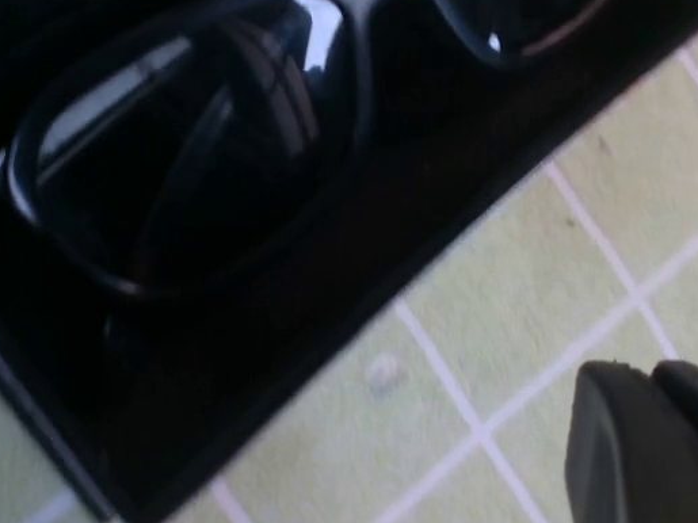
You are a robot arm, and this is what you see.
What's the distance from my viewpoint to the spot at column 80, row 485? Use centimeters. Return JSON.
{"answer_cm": 14.0}
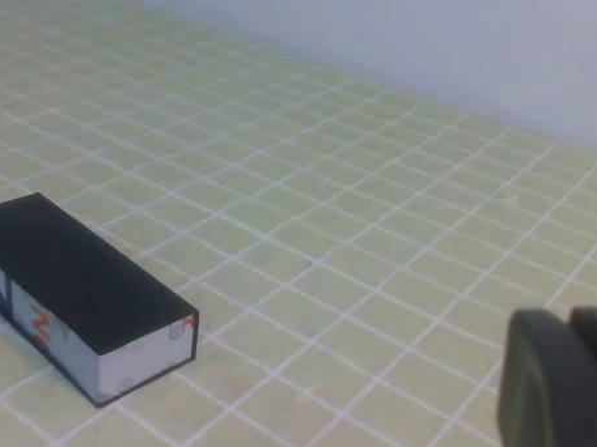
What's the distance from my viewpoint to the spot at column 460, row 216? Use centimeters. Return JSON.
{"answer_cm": 66.9}
